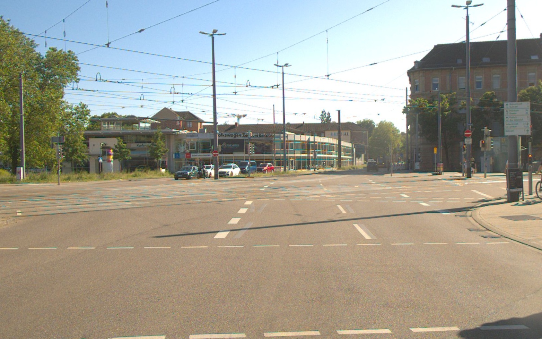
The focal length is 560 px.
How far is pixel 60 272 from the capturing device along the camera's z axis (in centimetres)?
823

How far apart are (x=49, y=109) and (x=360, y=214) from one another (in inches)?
2517

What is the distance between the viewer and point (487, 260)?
9254 millimetres

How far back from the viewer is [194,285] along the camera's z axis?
7.31 meters

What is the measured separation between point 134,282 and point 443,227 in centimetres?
905

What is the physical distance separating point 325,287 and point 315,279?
420 millimetres

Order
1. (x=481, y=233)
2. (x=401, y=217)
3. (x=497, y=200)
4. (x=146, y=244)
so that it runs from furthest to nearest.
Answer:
(x=497, y=200), (x=401, y=217), (x=481, y=233), (x=146, y=244)

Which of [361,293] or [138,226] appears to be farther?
[138,226]

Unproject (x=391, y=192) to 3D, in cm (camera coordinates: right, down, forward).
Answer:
(586, 107, 2690)

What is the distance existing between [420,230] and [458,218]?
3371 millimetres

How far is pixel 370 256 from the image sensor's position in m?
9.57

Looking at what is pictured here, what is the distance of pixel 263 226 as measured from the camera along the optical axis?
14458 millimetres

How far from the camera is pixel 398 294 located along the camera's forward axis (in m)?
6.76

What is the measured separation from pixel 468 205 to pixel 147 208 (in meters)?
11.4

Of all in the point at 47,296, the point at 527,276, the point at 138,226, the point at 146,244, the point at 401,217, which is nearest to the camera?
the point at 47,296

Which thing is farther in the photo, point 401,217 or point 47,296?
point 401,217

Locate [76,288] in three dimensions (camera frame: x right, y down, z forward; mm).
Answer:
(-2434, 1424, 7152)

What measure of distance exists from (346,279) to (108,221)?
9.68 m

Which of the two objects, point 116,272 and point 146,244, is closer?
point 116,272

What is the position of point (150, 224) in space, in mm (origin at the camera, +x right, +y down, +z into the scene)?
(-3169, 1374, 14888)

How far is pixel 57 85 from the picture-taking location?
7641 cm

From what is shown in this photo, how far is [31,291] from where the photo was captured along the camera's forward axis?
7.08m

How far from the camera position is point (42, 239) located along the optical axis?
39.3 feet
